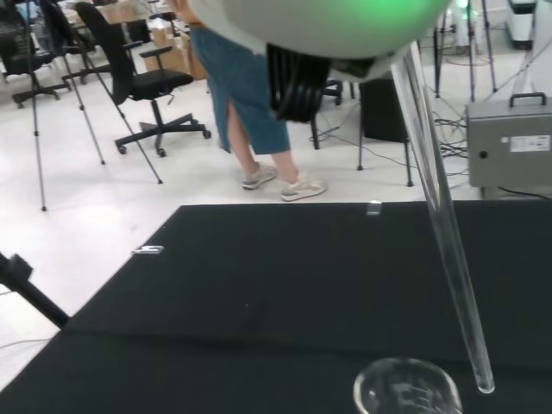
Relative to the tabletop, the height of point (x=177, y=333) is 0.0 centimetres.
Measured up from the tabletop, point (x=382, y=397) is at 6.4 centimetres.
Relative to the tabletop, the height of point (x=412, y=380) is 7.4 centimetres.
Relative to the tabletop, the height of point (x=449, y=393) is 8.7 centimetres.
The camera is 36.9 centimetres above the tabletop.
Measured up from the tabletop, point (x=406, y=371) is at 8.2 centimetres.
